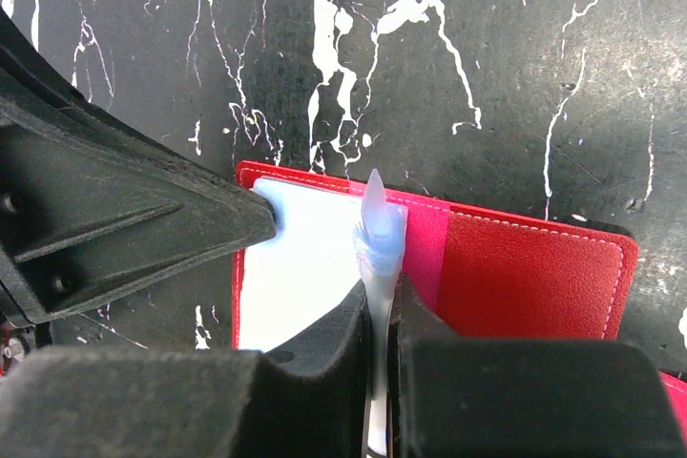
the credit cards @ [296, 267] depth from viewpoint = 17.6 centimetres
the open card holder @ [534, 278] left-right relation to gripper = right
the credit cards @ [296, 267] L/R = left
